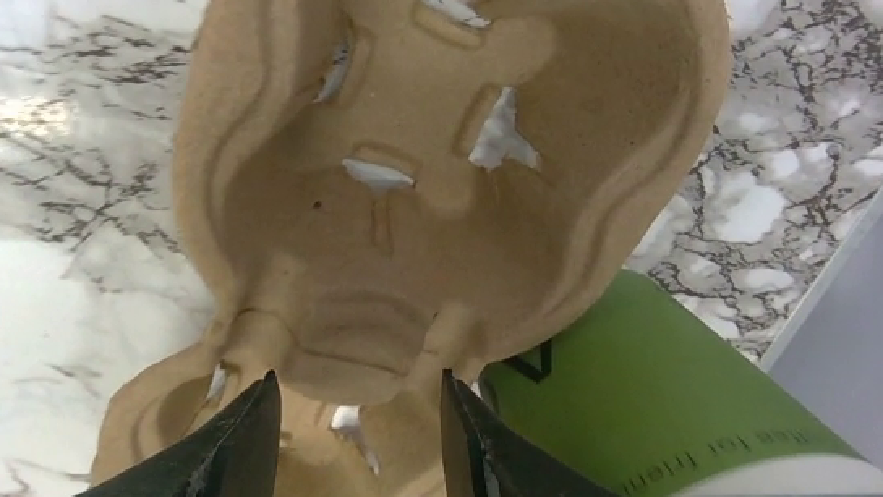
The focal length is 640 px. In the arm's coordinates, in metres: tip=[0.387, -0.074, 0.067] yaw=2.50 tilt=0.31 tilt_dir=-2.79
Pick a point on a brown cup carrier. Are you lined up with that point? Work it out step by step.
Brown cup carrier: pixel (375, 248)
Where the gripper would land: (354, 372)
Gap right in the image: about 0.009 m
Gap up in the image: about 0.023 m
Image right, in the arm's axes = (cos(yaw), sin(yaw)) = (cos(2.50), sin(2.50)) = (-0.801, 0.598)
Image up, in the arm's axes = (-sin(yaw), cos(yaw)) = (-0.598, -0.801)
Move = gap right * image right + gap up * image up = 0.009 * (-0.801, 0.598) + 0.023 * (-0.598, -0.801) = (-0.021, -0.013) m
Target = tip + move = (0.387, -0.074) + (-0.021, -0.013) = (0.366, -0.087) m
Distance to move = sqrt((-0.021)^2 + (-0.013)^2) = 0.025 m
Lined up (within 0.02 m)? 0.025 >= 0.02, so no
